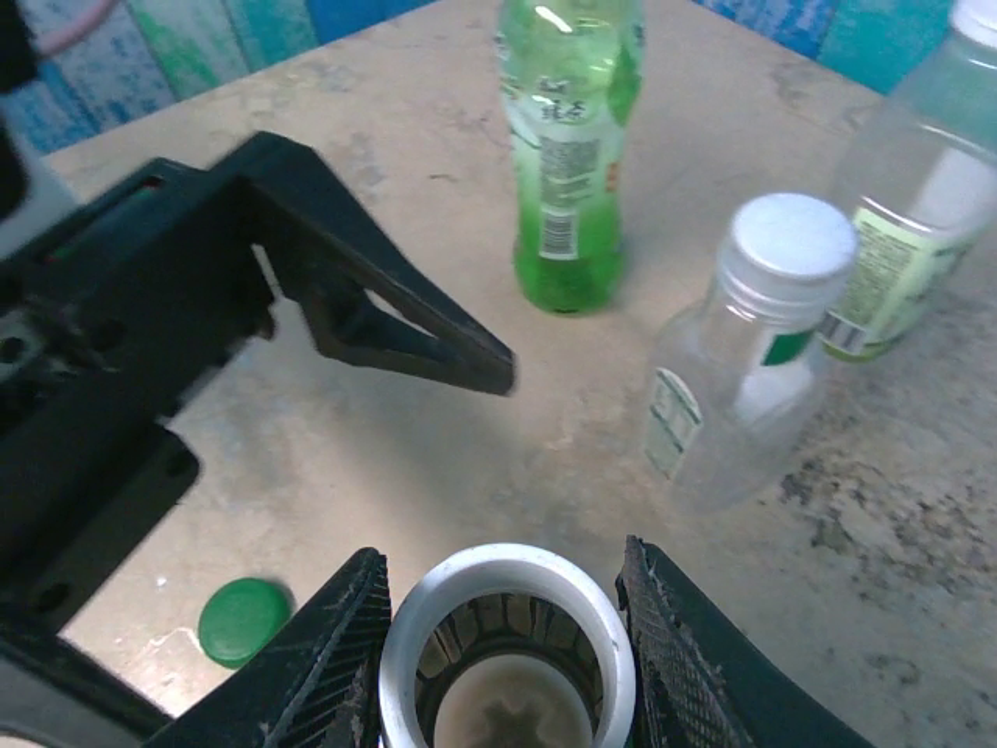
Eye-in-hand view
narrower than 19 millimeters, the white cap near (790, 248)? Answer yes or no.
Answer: no
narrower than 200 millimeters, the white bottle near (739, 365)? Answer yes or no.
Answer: yes
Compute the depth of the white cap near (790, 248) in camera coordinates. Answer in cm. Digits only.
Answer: 18.7
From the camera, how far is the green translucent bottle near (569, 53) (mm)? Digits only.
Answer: 250
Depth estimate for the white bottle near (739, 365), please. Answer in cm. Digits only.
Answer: 22.2
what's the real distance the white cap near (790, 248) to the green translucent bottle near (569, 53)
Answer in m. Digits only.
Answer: 0.127
